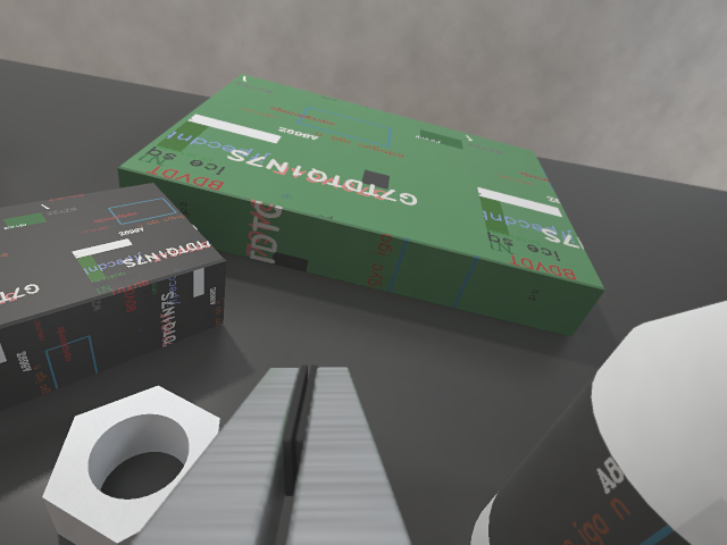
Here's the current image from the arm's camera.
[request] dist the nut at [110, 447] to the box at [374, 202]?
A: 15.4 cm
B: 4.8 cm
C: 8.6 cm
[reply] A
[request] What distance is the box at [374, 202] from the camera at?
A: 56.2 cm
B: 36.1 cm
C: 23.2 cm
D: 87.5 cm
[reply] C
[request] Camera distance of the nut at [110, 447]?
A: 19.0 cm
B: 13.0 cm
[reply] B
[request] What's the z-distance of pixel [244, 248] from the camera?
A: 10.9 cm
B: 22.5 cm
[reply] B
[request] Which is further off, the bottle at [631, 449] or pixel [125, 5]?
A: the bottle at [631, 449]
B: pixel [125, 5]
[reply] B
[request] Guess how far pixel [161, 251] is from the lens.
A: 16.6 cm
B: 26.8 cm
C: 10.2 cm
D: 43.5 cm
[reply] A
